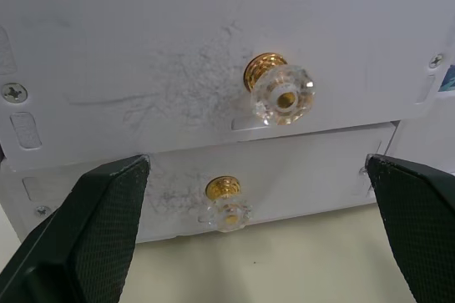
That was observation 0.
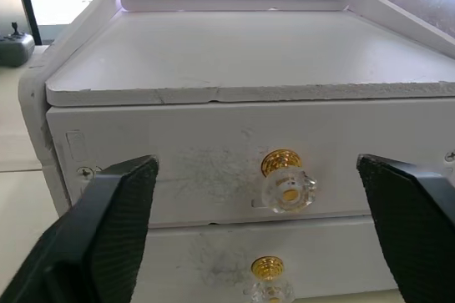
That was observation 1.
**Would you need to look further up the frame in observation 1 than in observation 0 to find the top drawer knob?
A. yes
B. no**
B

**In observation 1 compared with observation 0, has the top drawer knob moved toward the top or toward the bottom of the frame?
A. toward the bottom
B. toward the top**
A

